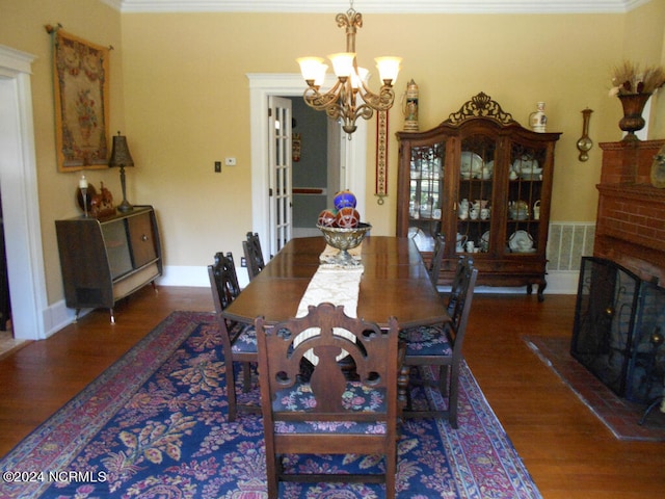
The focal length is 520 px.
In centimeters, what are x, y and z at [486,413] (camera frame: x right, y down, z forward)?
(84, 90, 285)

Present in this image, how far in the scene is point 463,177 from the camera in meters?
4.91

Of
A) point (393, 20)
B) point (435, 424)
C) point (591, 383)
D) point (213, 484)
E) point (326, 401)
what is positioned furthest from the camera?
point (393, 20)

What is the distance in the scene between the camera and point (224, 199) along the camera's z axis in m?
5.30

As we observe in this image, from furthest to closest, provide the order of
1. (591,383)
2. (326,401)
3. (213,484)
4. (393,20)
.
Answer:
1. (393,20)
2. (591,383)
3. (213,484)
4. (326,401)

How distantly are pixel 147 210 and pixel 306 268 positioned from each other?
2.66 m

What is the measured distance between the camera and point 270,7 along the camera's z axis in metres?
4.94

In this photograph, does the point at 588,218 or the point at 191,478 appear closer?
the point at 191,478

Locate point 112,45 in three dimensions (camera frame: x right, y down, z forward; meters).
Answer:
(-2.08, -1.93, 4.92)

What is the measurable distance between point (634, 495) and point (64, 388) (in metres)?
3.00

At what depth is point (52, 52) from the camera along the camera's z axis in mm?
3922

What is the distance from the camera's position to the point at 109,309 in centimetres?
436

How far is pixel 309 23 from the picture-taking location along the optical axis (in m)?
4.95

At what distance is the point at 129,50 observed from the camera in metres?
5.10

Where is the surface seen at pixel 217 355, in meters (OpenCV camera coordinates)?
(-0.80, 0.73, 3.62)

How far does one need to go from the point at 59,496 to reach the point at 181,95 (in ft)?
12.9

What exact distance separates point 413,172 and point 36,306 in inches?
132

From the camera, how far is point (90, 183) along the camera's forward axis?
14.9ft

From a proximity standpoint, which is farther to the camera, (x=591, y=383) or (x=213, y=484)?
(x=591, y=383)

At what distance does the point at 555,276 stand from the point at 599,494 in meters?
3.40

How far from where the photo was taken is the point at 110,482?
7.29ft

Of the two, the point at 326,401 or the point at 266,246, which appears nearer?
the point at 326,401

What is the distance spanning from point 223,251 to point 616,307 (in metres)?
3.68
